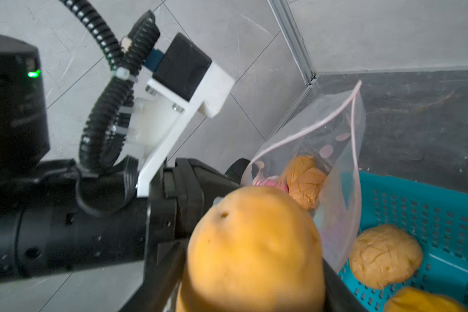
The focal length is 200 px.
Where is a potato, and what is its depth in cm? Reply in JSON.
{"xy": [254, 270], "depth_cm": 6.4}
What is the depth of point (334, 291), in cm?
7.2
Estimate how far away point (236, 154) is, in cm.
64.2
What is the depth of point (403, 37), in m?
0.45
